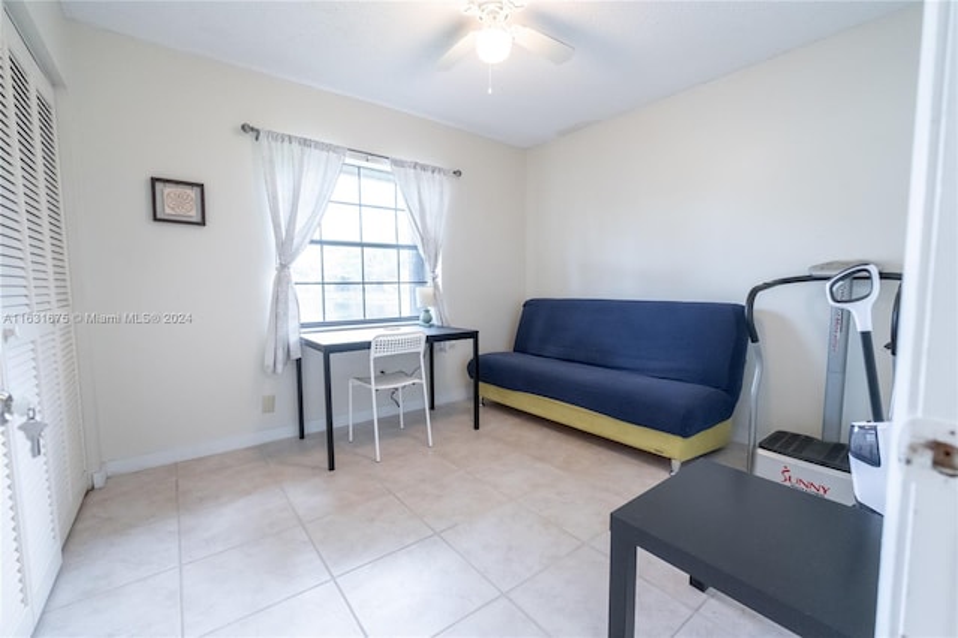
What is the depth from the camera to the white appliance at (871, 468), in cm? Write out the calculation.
Opposite edges: (870, 421), (865, 506)
Physical size across the line of sight ≈ 26.0 cm
Size in the image = √((870 − 865)² + (506 − 421)²) = 85 px
Focal length ≈ 420 px
Distance from the camera = focal length × physical size / size in the image = 420 × 26.0 / 85 = 128.5 cm
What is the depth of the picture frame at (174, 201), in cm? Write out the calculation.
Opposite edges: (151, 201), (205, 201)
Physical size across the line of sight ≈ 31.8 cm
Size in the image = 205 − 151 = 54 px
Distance from the camera = focal length × physical size / size in the image = 420 × 31.8 / 54 = 247.3 cm
